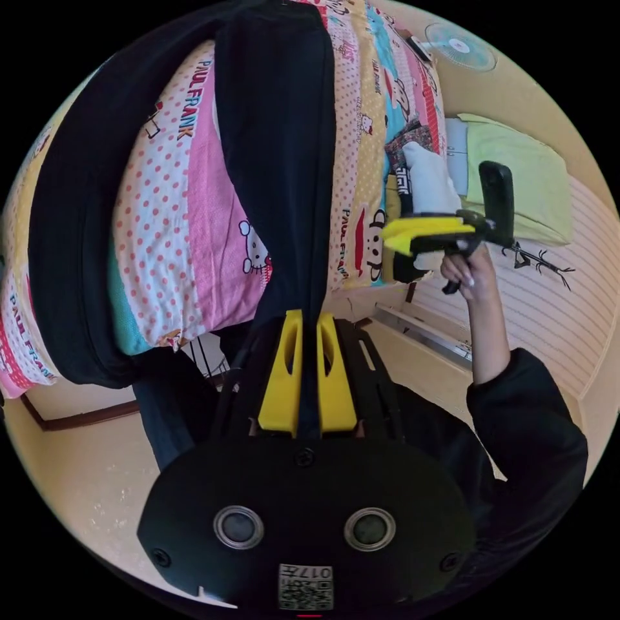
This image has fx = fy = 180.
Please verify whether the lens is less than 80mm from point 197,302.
Nope
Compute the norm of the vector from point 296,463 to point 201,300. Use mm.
My estimate is 210mm.
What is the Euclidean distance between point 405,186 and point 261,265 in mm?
Straight line: 336mm.
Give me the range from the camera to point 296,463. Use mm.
Looks like 44mm.
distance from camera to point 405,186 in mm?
It's 291mm away.
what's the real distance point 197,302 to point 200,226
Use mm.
I'd say 90mm.
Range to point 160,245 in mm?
Maybe 146mm.
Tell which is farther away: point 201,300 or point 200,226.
Point 201,300 is the more distant one.
